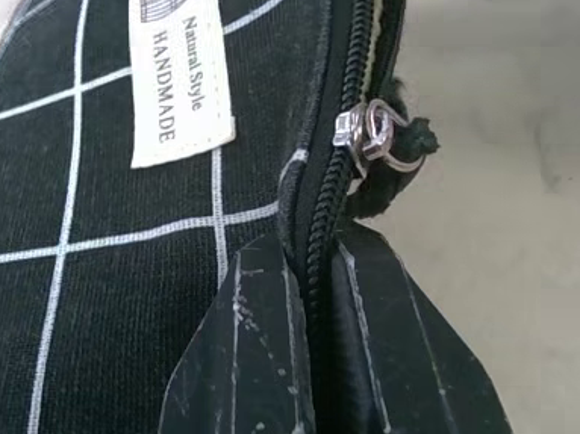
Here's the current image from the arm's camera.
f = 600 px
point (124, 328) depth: 10.6 cm
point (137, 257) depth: 11.3 cm
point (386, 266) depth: 7.5 cm
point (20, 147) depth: 14.9 cm
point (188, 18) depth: 13.8 cm
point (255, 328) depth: 6.6 cm
